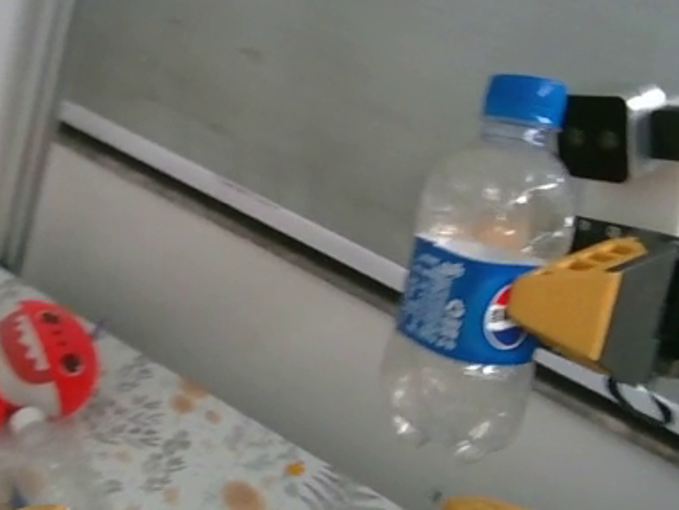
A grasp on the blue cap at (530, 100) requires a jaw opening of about 1.8 centimeters.
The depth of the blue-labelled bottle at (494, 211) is 27.0 centimeters.
